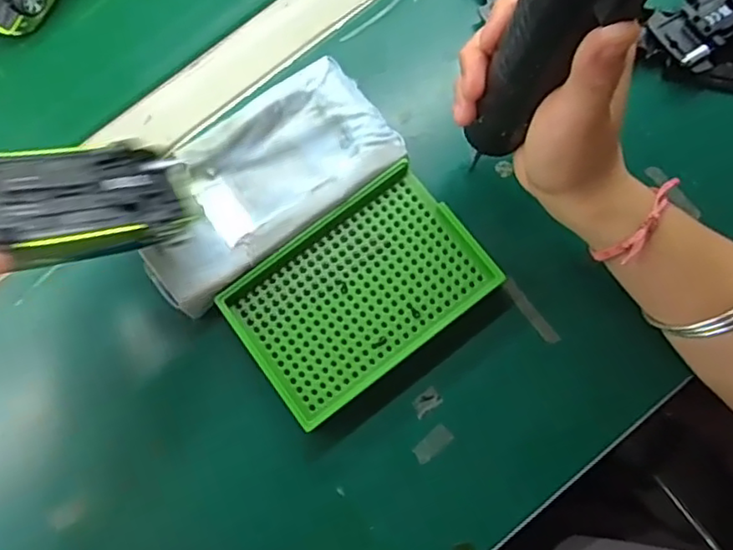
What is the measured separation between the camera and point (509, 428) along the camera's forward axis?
1.174 feet

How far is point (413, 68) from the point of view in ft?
1.317

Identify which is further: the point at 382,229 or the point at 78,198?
the point at 382,229

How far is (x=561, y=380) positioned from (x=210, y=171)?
23.6 centimetres

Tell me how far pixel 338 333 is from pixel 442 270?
0.070 meters

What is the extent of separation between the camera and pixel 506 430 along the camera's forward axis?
1.172 feet

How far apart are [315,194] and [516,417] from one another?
6.67 inches

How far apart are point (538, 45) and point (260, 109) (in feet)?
0.552

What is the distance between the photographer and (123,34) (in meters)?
0.422

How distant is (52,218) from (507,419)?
0.852 feet

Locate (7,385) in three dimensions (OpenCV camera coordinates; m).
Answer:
(-0.213, 0.066, 0.360)

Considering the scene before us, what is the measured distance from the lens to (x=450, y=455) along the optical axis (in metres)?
0.355

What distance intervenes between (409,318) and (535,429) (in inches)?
3.67

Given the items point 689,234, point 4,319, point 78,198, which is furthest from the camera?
point 4,319

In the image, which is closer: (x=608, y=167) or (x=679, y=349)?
(x=608, y=167)

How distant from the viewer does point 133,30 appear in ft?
1.388

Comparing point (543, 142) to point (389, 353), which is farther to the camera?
point (389, 353)

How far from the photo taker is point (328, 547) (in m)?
0.348

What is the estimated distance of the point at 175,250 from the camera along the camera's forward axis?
0.346 m

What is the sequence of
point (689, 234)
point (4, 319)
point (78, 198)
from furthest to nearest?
point (4, 319) > point (689, 234) > point (78, 198)

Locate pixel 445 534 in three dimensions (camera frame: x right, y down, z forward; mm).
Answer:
(42, 139, 345)

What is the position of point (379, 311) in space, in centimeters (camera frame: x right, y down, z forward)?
(0.7, 2.0, 35.7)

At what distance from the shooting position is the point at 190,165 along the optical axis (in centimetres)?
34.9
